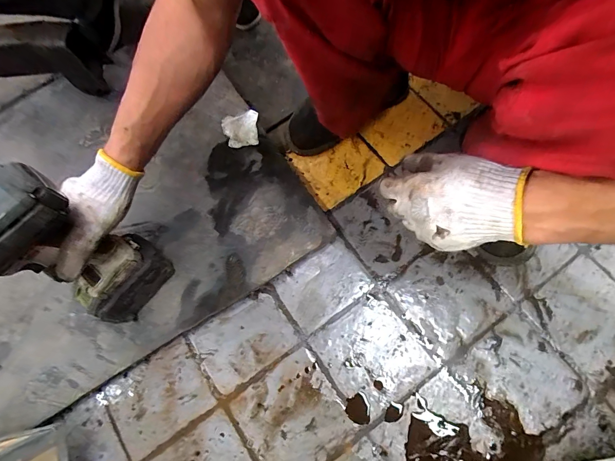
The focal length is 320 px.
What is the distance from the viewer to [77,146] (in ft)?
2.154

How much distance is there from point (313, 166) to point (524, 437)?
0.539 metres

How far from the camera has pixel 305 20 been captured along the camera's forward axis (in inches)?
11.69

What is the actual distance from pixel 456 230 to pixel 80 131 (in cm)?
75.5

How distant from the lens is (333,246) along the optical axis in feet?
1.830

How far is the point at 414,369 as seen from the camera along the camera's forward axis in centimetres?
49.3

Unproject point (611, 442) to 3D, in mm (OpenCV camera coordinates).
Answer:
(426, 297, 449)

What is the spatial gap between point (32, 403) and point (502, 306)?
746mm

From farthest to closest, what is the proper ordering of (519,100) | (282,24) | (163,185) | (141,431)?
(163,185)
(141,431)
(282,24)
(519,100)

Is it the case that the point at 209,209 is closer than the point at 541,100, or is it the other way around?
the point at 541,100

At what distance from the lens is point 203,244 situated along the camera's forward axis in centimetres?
56.3

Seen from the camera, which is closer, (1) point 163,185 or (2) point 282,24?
(2) point 282,24

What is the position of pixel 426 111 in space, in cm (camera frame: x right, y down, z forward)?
(23.8, -23.8, 64.0)

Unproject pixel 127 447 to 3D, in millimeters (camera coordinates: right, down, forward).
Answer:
(-270, 327, 481)

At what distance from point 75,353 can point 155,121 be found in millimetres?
393

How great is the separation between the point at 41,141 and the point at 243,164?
1.398 feet

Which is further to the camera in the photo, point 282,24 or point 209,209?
point 209,209

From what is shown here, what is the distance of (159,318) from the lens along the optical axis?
1.705 ft

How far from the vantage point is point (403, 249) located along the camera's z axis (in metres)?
0.552

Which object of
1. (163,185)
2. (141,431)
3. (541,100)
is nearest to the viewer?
(541,100)

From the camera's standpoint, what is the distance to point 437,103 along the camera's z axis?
0.646 m

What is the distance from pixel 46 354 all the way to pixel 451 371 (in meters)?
0.637

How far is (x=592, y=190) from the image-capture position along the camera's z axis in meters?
0.253
